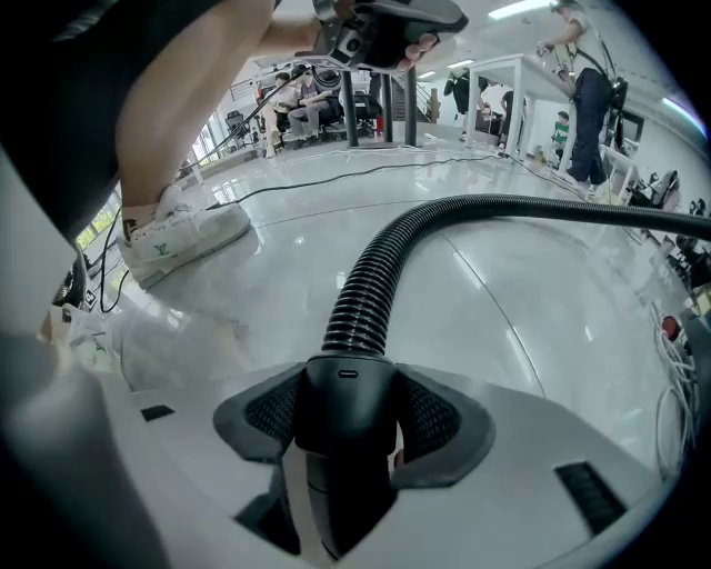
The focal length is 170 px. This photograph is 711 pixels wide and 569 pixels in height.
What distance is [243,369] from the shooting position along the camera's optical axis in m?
0.110

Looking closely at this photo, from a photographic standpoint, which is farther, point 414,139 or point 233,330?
point 414,139

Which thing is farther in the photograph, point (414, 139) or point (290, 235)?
point (414, 139)

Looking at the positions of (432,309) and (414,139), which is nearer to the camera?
(432,309)

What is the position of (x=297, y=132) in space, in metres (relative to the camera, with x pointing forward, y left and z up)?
(1.853, 0.748, 2.073)

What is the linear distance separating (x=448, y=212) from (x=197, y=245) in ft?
1.246

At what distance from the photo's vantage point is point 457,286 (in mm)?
140

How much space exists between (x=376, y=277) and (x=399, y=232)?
5.8 centimetres

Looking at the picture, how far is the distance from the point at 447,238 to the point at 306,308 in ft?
0.593

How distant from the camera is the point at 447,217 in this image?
0.624 feet

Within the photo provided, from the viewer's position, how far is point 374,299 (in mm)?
98

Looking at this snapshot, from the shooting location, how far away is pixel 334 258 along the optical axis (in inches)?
7.30

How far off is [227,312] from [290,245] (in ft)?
0.373

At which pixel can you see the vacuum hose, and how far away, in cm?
(367,283), 10.1 cm

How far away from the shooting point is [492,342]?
0.101 meters

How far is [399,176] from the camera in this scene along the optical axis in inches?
15.11

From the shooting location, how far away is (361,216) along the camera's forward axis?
24.5cm

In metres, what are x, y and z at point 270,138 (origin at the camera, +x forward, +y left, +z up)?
(2.006, 1.243, 2.211)
